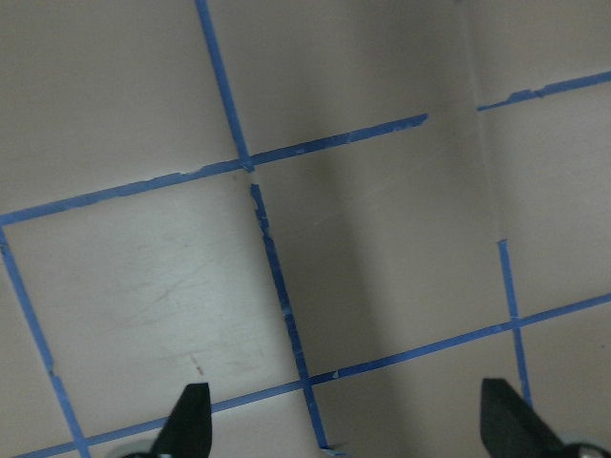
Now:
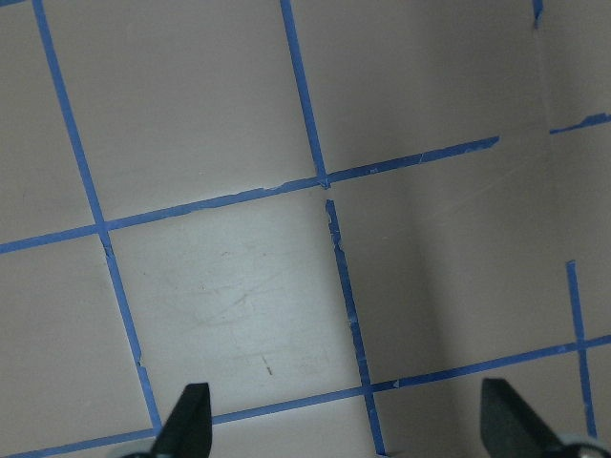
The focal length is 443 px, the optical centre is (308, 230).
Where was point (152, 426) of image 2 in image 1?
[73, 439]
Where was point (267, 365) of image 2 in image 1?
[197, 365]
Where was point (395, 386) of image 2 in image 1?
[334, 378]
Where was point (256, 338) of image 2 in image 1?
[182, 337]
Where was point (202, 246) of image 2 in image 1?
[116, 240]
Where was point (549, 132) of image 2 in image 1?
[476, 109]
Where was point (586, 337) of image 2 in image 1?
[520, 315]
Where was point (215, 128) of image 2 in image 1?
[123, 108]
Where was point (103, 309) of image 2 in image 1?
[5, 315]
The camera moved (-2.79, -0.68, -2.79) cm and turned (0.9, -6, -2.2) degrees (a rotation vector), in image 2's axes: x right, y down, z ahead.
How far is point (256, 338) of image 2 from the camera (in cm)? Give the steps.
Same point in image 1: (182, 337)
Lens distortion: small
With the camera's turn undone = (182, 337) rotated by (-0.9, 6, 2.2) degrees = (226, 338)
Parallax in x = 226 - 256 = -30 px
Pixels from centre = 226 - 308 = -82 px
Depth = (focal length * move right - pixels from centre * move ahead) / parallax = (443 * (-2.79) - (-82) * (-2.79)) / (-30) = (-1235.97 - 228.78) / (-30) = -1464.75 / (-30) = 48.8 cm
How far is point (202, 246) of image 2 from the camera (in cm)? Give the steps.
Same point in image 1: (116, 240)
Lens distortion: small
With the camera's turn undone = (116, 240) rotated by (-0.9, 6, 2.2) degrees = (168, 240)
Parallax in x = 168 - 202 = -34 px
Pixels from centre = 168 - 308 = -140 px
Depth = (focal length * move right - pixels from centre * move ahead) / parallax = (443 * (-2.79) - (-140) * (-2.79)) / (-34) = (-1235.97 - 390.6) / (-34) = -1626.57 / (-34) = 47.8 cm
